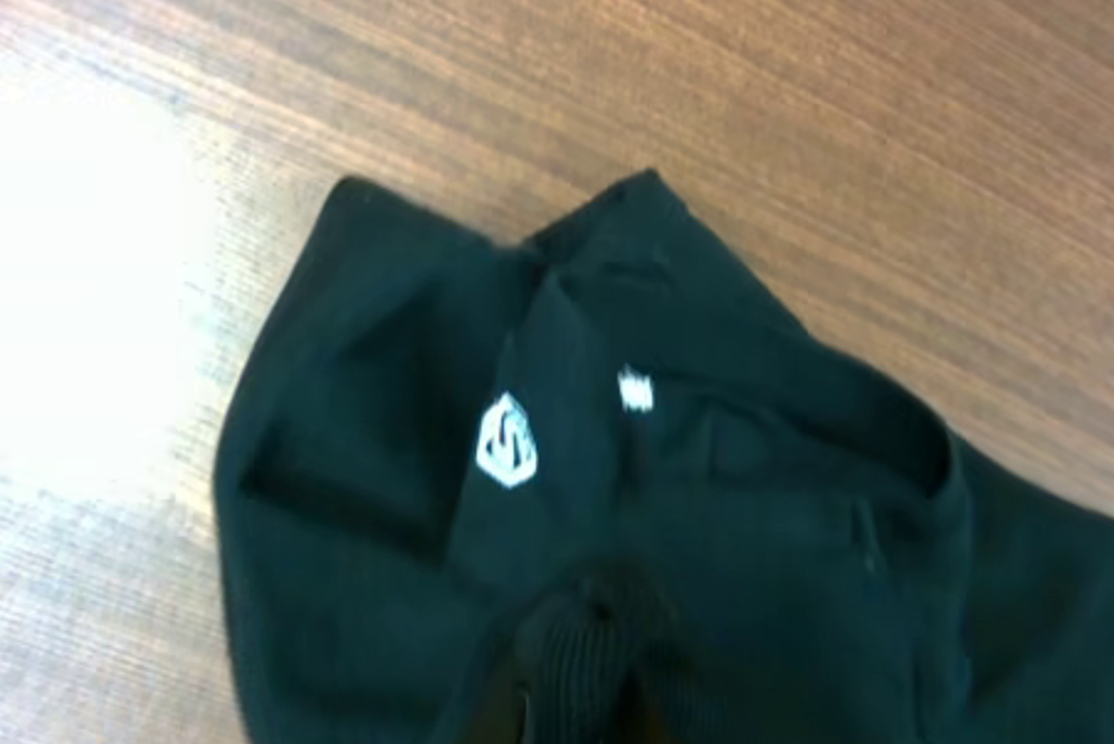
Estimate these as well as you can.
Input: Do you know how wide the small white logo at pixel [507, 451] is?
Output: 0.020 metres
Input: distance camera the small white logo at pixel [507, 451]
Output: 0.212 metres
